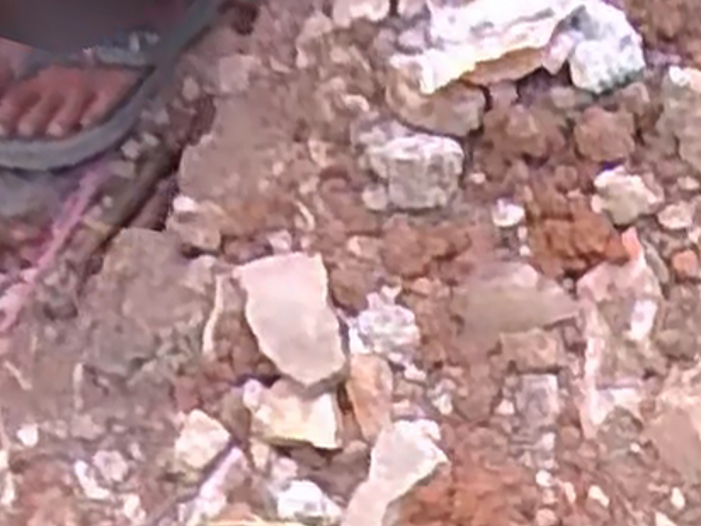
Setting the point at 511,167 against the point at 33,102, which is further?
the point at 33,102

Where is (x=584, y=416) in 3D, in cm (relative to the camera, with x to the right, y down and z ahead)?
(13.5, 8.9, 73.1)

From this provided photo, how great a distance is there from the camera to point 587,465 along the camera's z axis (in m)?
0.723

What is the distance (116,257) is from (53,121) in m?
0.228

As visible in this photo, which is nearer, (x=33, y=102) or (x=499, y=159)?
(x=499, y=159)

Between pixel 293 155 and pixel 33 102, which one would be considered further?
pixel 33 102

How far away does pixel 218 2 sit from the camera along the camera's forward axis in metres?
1.099

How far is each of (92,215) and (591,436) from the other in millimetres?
465

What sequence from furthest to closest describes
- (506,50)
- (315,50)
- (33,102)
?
1. (33,102)
2. (315,50)
3. (506,50)

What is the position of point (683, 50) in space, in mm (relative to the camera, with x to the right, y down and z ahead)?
(204, -131, 761)

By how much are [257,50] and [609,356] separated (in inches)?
12.22

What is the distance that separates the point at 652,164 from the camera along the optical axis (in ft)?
2.435

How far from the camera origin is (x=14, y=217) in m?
0.998

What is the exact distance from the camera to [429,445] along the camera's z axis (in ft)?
2.297

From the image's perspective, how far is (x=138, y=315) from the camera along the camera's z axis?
0.784 m

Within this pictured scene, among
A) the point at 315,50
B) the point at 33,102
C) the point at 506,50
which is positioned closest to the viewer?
the point at 506,50

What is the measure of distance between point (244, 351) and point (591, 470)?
0.699 feet

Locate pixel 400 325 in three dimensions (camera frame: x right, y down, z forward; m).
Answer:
(0.030, 0.036, 0.742)

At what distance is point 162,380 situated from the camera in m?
0.785

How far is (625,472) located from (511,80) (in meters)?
0.234

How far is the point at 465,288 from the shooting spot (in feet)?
2.430

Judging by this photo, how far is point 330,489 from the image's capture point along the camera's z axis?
74.3 centimetres

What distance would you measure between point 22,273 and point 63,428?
0.210 metres
